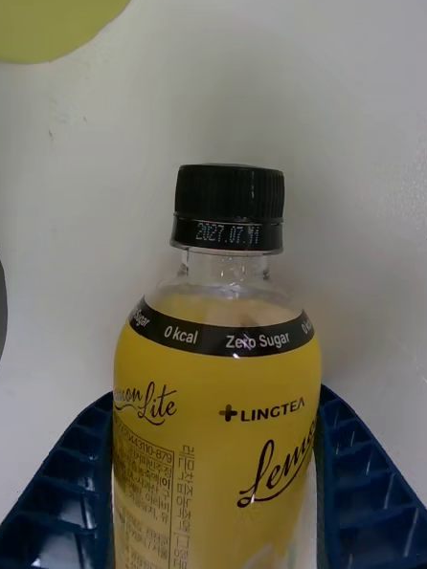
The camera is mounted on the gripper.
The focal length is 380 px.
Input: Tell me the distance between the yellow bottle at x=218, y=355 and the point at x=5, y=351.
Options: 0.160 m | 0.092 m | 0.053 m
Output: 0.160 m
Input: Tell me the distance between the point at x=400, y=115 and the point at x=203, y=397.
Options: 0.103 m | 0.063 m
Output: 0.103 m
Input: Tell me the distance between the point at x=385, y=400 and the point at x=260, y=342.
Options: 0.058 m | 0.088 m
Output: 0.058 m
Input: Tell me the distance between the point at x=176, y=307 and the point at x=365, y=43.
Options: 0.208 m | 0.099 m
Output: 0.099 m
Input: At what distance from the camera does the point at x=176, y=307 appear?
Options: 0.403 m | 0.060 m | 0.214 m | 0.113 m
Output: 0.113 m
